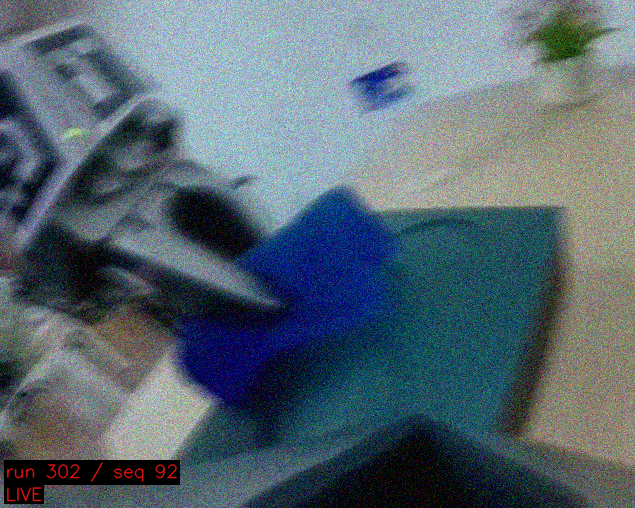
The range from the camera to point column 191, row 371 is 19.2 cm.
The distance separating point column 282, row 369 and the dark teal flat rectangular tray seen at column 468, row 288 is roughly 11.0 cm.
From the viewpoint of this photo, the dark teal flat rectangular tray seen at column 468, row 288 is 14.5 cm away.
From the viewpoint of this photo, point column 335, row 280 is 16.9 cm away.
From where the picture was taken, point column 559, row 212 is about 14.7 cm away.
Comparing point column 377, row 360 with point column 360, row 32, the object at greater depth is point column 360, row 32.
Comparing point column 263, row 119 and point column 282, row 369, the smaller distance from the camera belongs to point column 282, row 369.
